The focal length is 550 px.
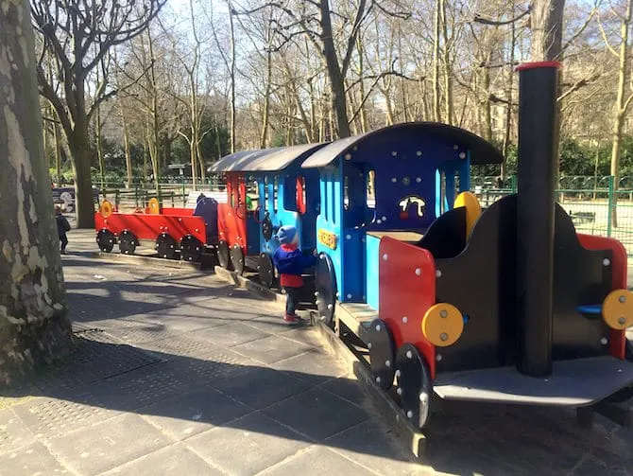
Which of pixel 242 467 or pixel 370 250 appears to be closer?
pixel 242 467

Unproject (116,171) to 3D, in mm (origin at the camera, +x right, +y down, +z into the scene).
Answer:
(-21390, -7079, 59125)

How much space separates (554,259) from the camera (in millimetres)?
3686

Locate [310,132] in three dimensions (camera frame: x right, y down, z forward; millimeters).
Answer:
(-341, -5827, 30688)

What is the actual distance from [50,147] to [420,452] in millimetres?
52226

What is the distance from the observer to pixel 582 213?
1647cm

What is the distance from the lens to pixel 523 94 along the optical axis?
3465mm

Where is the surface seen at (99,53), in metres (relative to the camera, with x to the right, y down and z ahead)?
(-6.14, -5.22, 15.64)

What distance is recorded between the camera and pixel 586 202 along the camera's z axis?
1706 centimetres

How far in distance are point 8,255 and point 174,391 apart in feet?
6.28

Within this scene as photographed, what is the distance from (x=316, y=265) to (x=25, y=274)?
3181 mm

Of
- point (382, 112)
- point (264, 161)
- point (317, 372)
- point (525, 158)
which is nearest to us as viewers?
point (525, 158)

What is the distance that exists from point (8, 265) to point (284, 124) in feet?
101

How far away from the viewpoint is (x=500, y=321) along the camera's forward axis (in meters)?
3.70

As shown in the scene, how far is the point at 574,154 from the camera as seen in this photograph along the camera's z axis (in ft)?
128

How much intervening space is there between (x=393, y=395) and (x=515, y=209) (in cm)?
188

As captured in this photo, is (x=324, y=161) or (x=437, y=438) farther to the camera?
(x=324, y=161)

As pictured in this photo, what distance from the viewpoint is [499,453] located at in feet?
11.9

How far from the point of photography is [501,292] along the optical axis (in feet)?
12.1

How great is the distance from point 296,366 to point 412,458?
204cm

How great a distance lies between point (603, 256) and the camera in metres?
3.72

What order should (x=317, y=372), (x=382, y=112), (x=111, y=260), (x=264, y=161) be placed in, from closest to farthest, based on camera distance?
1. (x=317, y=372)
2. (x=264, y=161)
3. (x=111, y=260)
4. (x=382, y=112)

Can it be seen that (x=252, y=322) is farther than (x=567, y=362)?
Yes
